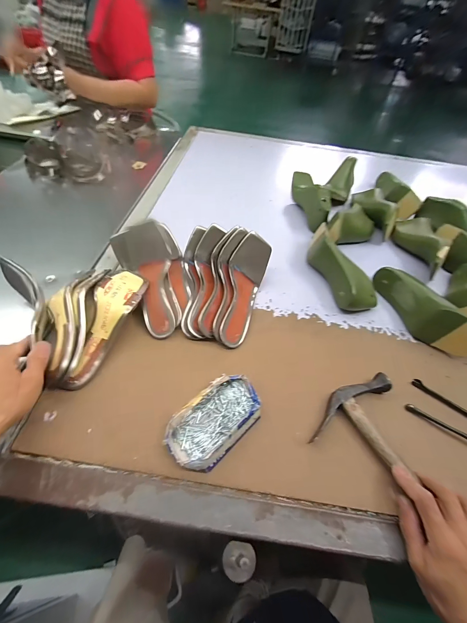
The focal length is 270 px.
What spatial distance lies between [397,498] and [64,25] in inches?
60.66

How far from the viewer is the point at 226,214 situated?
717mm

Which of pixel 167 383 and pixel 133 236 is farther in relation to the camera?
pixel 133 236

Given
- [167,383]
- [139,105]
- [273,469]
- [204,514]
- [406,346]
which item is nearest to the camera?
[204,514]

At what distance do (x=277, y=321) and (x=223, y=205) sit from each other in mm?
410

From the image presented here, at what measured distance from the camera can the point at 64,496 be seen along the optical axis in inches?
12.18

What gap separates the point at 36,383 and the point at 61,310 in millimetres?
121

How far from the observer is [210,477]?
335mm

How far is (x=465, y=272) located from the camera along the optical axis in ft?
1.833

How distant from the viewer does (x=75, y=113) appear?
101.5 centimetres

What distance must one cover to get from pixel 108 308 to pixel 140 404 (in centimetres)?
15.2

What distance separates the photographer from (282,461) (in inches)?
13.70

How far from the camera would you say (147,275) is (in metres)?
0.494

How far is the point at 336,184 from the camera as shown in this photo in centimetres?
75.9

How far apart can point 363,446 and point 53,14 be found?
1.521 meters

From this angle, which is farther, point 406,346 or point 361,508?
point 406,346

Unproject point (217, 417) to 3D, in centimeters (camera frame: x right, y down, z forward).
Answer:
(-2.2, 14.6, 37.1)

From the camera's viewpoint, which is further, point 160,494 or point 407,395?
point 407,395

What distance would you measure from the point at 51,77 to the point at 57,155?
31.8 centimetres

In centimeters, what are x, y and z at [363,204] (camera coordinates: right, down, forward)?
(33.2, -27.3, 68.7)

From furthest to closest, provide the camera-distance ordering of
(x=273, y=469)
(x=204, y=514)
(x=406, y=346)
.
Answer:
(x=406, y=346)
(x=273, y=469)
(x=204, y=514)

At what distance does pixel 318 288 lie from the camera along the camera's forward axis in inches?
21.62

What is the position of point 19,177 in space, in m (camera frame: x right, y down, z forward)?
(-0.635, -0.397, 0.799)
